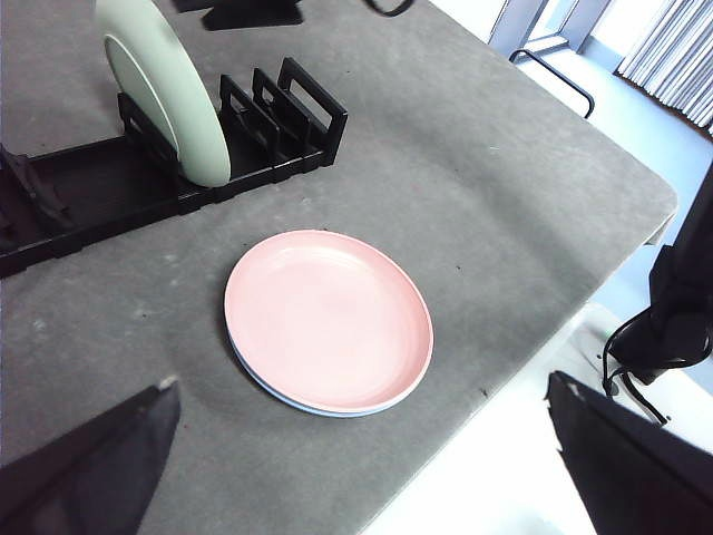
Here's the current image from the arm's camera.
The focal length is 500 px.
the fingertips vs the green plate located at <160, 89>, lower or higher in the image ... lower
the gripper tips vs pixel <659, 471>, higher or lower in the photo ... higher
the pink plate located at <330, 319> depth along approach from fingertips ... 34.2 cm
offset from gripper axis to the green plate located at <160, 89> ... left: 16.6 cm, up: 6.2 cm
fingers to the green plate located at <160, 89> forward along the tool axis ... 33.1 cm
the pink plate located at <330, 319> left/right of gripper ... left
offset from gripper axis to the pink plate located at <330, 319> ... left: 3.5 cm, down: 15.1 cm
